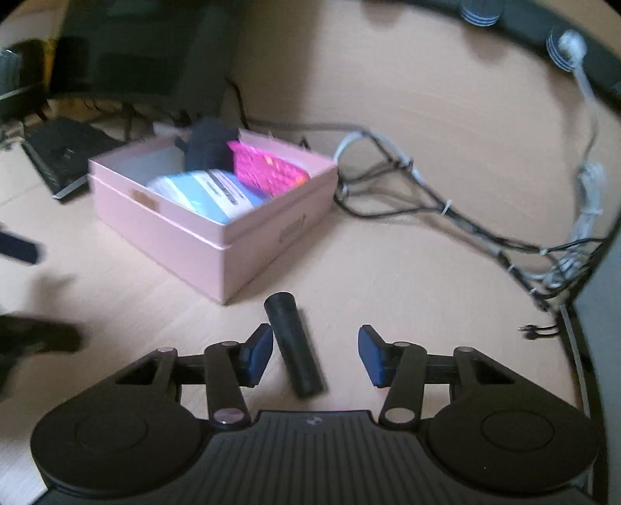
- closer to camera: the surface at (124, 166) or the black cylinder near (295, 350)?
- the black cylinder near (295, 350)
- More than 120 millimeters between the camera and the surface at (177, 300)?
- yes
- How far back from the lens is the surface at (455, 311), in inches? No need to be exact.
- 10 inches
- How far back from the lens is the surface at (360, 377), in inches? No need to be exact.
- 7 inches
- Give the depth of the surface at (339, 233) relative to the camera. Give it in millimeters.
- 332 millimeters
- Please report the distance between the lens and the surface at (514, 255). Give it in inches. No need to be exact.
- 14 inches
